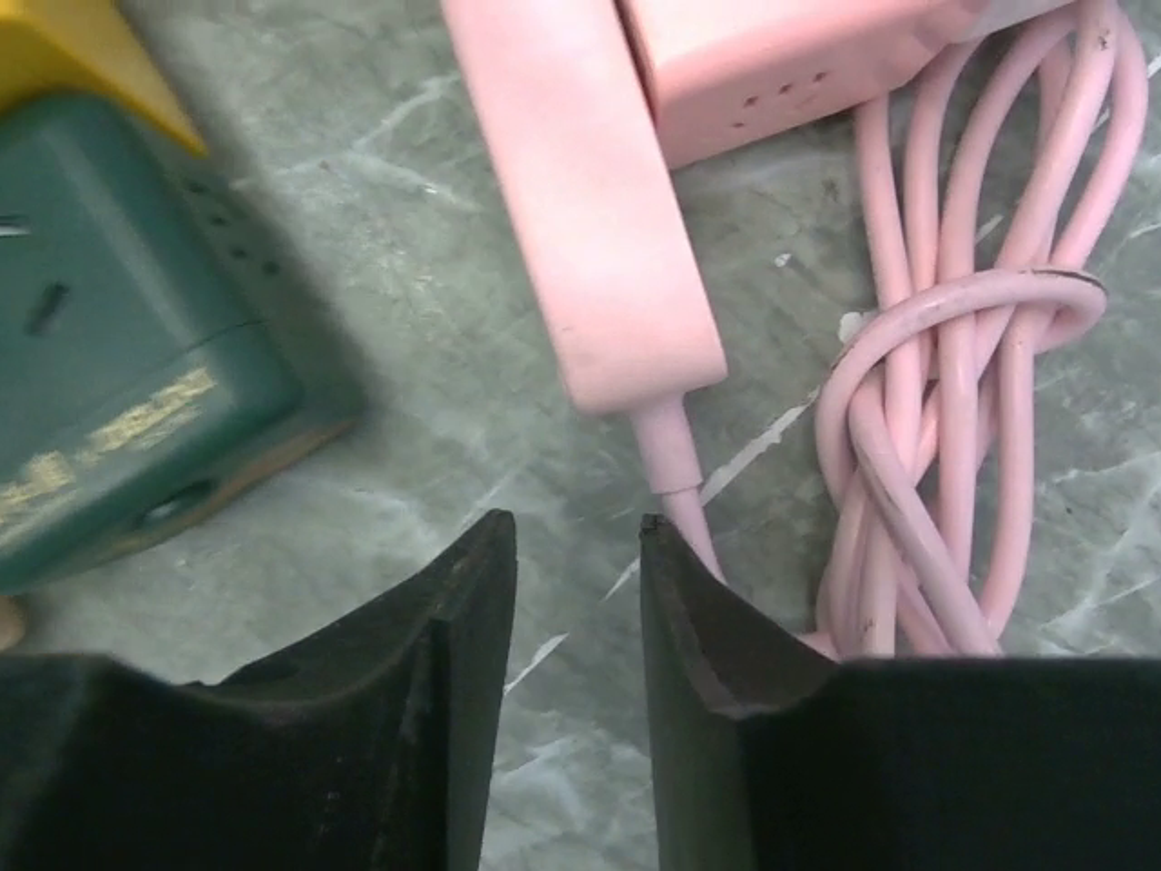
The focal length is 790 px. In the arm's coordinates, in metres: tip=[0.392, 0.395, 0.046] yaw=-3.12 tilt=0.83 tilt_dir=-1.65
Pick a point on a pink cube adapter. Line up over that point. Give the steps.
Pink cube adapter: at (632, 86)
Spot straight below the gripper: (566, 506)
Offset right in the picture: about 0.008 m
Offset up in the picture: about 0.074 m
Picture right, in the arm's axes = (cos(yaw), sin(yaw)) = (cos(-3.12), sin(-3.12)) = (-1.000, -0.022)
Picture up, in the arm's axes = (-sin(yaw), cos(yaw)) = (0.022, -1.000)
Move = offset right * picture right + offset up * picture up = 0.008 * (-1.000, -0.022) + 0.074 * (0.022, -1.000) = (-0.006, -0.074) m
Goal = tip + move = (0.392, 0.395) + (-0.006, -0.074) = (0.386, 0.321) m
Distance to move = sqrt((-0.006)^2 + (-0.074)^2) = 0.074 m
Lined up before moving (within 0.02 m)? 0.074 >= 0.02, so no
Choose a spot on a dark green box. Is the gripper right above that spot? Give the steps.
Dark green box: at (86, 371)
Spot straight below the gripper: (566, 506)
Offset right in the picture: about -0.074 m
Offset up in the picture: about 0.030 m
Picture right, in the arm's axes = (cos(yaw), sin(yaw)) = (cos(-3.12), sin(-3.12)) = (-1.000, -0.022)
Picture up, in the arm's axes = (-sin(yaw), cos(yaw)) = (0.022, -1.000)
Move = offset right * picture right + offset up * picture up = -0.074 * (-1.000, -0.022) + 0.030 * (0.022, -1.000) = (0.075, -0.028) m
Goal = tip + move = (0.392, 0.395) + (0.075, -0.028) = (0.467, 0.367) m
Distance to move = sqrt(0.075^2 + (-0.028)^2) = 0.080 m
Lined up (within 0.02 m)? 0.080 >= 0.02, so no
